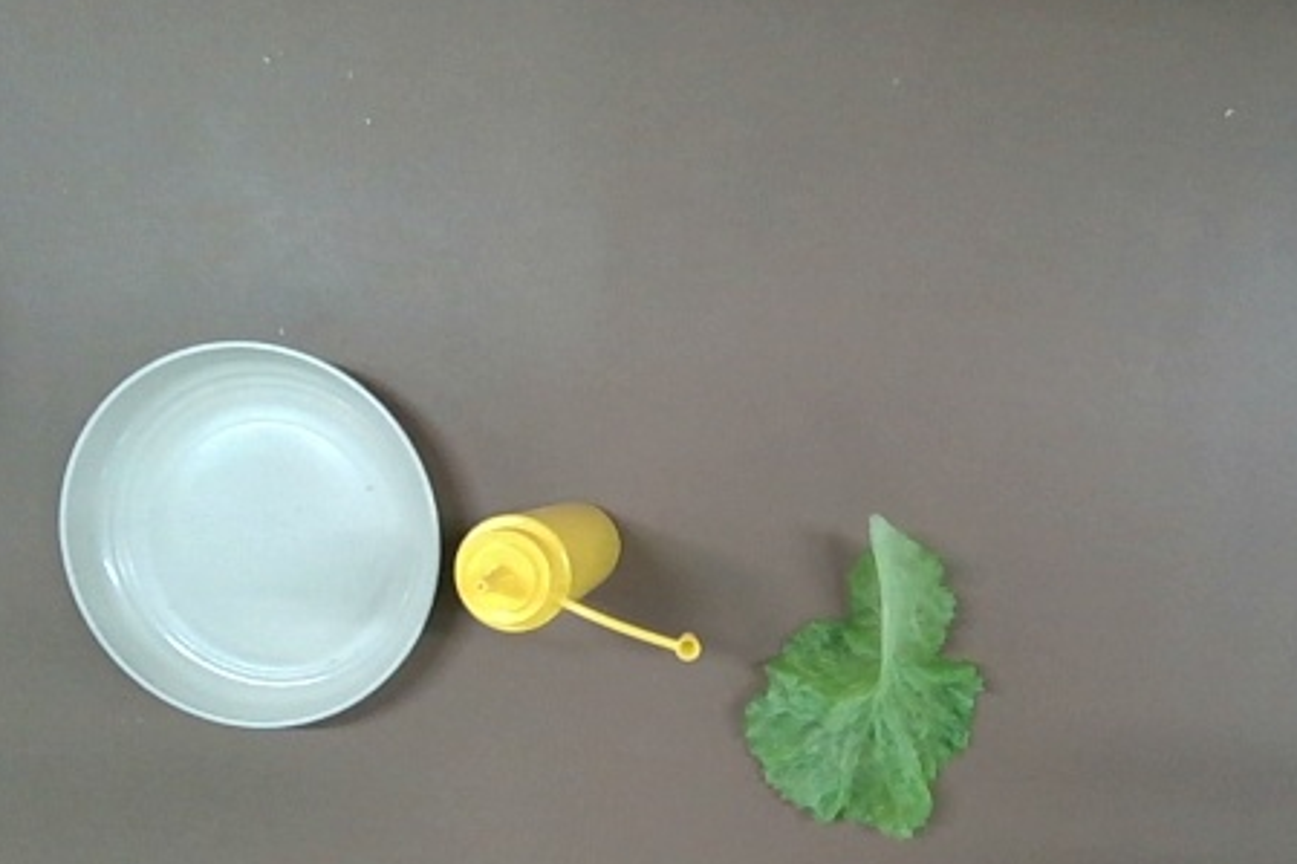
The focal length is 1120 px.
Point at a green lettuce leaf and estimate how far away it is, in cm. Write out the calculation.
Location: (862, 689)
Opposite edges: (812, 814), (940, 558)
Size in the image = √((940 - 812)² + (814 - 558)²) = 286 px
True size ≈ 15.2 cm
Distance from the camera = focal length · true size / size in the image = 1120 · 15.2 / 286 = 59.5 cm
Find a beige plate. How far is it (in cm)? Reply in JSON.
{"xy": [252, 538], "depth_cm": 58.7}
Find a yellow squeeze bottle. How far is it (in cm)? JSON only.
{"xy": [532, 567], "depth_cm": 44.2}
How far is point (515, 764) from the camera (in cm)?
60.8
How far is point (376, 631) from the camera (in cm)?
58.4
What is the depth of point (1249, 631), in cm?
58.8
